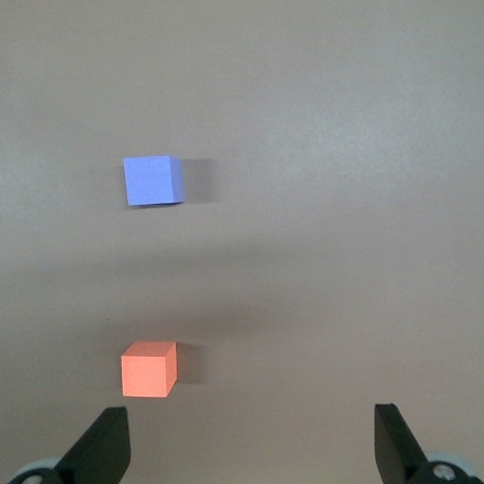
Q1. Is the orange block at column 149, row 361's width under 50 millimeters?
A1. No.

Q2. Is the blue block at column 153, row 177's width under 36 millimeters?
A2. No.

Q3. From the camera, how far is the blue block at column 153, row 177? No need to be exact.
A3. The camera is 53 centimeters from the blue block at column 153, row 177.

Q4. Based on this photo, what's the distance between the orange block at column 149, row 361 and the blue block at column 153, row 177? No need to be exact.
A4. roughly 25 centimeters

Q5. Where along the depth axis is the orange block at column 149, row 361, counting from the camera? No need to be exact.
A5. That's 57 centimeters.

